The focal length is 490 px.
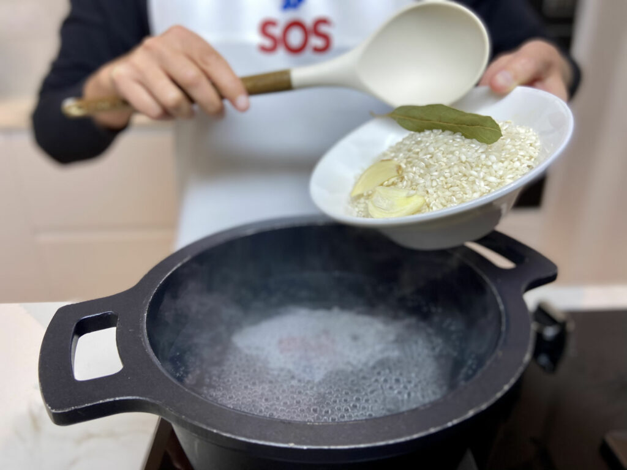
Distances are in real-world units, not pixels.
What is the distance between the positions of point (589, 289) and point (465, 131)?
502 mm

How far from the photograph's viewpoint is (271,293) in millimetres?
535

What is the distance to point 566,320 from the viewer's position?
63cm

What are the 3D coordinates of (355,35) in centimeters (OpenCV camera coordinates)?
(7, -32, 78)

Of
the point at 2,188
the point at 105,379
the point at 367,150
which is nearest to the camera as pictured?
the point at 105,379

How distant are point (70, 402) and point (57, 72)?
668mm

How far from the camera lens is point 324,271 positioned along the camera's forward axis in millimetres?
542

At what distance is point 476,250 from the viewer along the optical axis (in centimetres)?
45

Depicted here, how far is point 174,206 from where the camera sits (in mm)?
1438

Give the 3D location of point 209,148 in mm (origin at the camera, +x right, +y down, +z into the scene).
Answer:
(-172, -143, 809)

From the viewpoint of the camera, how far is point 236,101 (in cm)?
50

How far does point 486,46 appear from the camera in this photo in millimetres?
470

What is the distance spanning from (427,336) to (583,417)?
0.21 meters

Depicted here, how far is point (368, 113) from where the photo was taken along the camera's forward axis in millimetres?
774

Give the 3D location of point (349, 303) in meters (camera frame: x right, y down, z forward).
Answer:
(0.04, 0.08, 0.54)

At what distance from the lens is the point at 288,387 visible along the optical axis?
1.31ft

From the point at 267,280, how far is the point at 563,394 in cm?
37

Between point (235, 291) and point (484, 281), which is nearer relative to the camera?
point (484, 281)

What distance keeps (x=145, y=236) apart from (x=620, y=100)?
1358mm

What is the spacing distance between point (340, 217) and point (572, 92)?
1.86ft

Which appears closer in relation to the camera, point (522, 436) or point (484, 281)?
point (484, 281)

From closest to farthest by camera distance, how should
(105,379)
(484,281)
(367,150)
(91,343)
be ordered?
(105,379) → (91,343) → (484,281) → (367,150)

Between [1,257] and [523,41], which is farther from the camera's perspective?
[523,41]
